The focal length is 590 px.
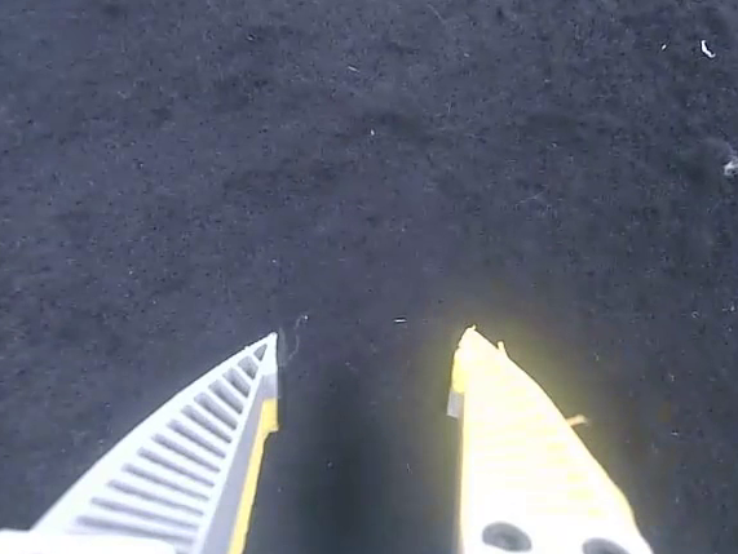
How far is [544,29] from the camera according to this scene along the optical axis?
0.18 meters

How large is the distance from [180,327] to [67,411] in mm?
34

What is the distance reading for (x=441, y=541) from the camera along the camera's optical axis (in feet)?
0.53

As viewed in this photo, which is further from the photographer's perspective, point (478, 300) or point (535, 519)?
point (478, 300)

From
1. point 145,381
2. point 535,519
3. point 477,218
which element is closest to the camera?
point 535,519

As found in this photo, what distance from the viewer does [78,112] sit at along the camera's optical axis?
15.7 cm

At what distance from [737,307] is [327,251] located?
0.13m

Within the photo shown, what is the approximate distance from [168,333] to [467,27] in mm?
126

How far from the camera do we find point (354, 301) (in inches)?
6.47

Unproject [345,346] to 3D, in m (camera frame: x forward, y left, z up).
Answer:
(0.163, 0.006, -0.019)

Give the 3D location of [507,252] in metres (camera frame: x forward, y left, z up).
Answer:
(0.174, -0.040, 0.007)

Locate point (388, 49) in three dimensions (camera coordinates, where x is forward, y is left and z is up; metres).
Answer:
(0.175, -0.006, 0.068)

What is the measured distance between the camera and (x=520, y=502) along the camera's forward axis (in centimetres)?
8.4

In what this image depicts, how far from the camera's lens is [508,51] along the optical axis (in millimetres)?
182

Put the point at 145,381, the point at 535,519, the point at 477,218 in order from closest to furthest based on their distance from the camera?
the point at 535,519
the point at 145,381
the point at 477,218

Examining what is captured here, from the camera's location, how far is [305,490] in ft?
0.51

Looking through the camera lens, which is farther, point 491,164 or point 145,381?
point 491,164

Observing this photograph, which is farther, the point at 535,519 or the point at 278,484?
the point at 278,484

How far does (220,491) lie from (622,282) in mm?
138

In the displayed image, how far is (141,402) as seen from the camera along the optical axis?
152mm

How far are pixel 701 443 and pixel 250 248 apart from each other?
0.14 meters

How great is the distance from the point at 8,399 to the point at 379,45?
0.14m

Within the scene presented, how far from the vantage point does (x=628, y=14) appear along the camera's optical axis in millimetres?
191
